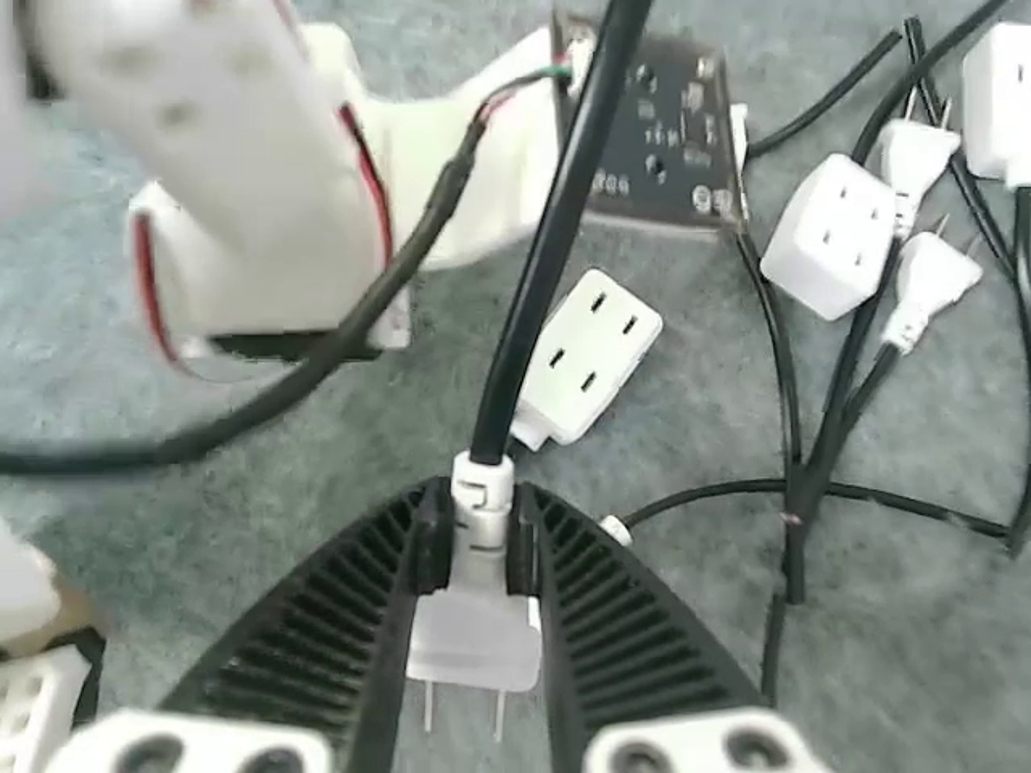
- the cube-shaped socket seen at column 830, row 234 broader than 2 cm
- Yes.
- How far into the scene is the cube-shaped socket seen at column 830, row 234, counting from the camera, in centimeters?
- Roughly 22.6 cm.
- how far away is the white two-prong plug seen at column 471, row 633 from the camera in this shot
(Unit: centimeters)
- Roughly 13.1 cm.
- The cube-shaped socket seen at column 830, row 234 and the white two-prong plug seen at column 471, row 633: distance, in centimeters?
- Roughly 16.8 cm.
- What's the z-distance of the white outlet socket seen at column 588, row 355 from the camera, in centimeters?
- Roughly 21.9 cm.
